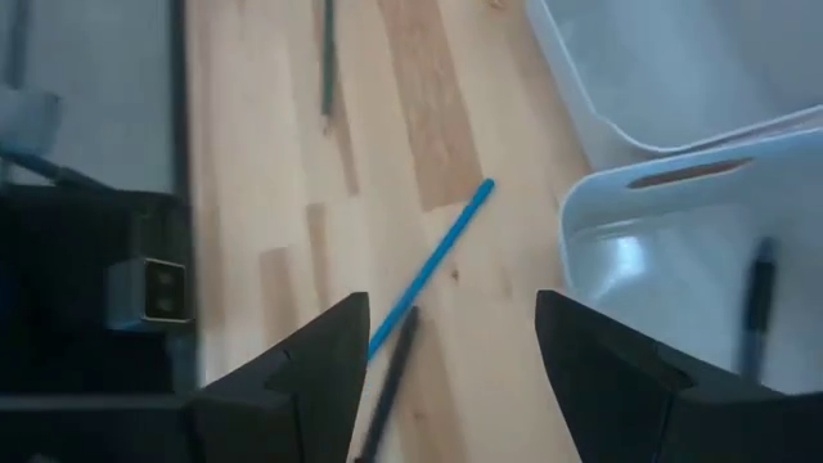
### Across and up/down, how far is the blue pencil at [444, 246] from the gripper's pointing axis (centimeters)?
right 1 centimeter; down 5 centimeters

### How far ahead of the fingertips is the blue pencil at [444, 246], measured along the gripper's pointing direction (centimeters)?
17 centimeters

